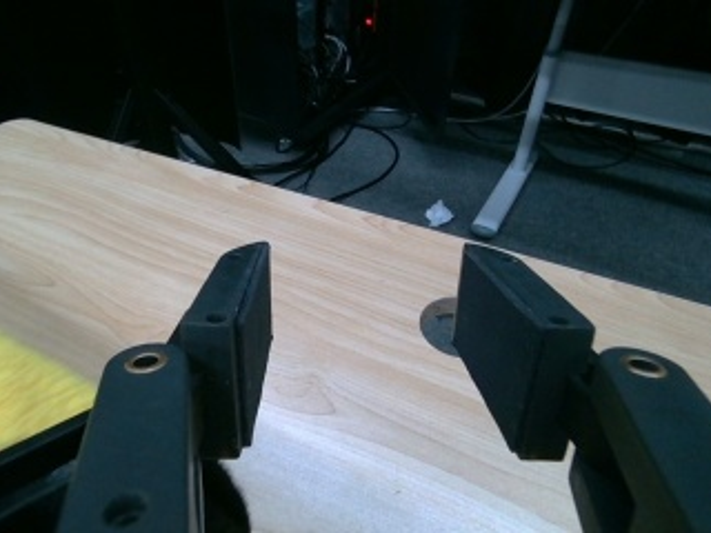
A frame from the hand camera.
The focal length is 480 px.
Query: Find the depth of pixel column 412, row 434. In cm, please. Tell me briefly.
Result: The depth is 26 centimetres.
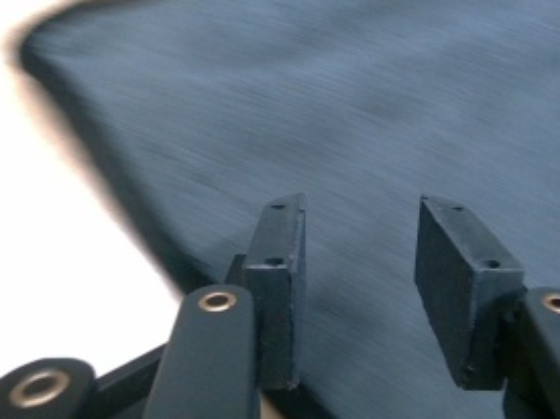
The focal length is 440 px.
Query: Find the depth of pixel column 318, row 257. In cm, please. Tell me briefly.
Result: The depth is 16 centimetres.
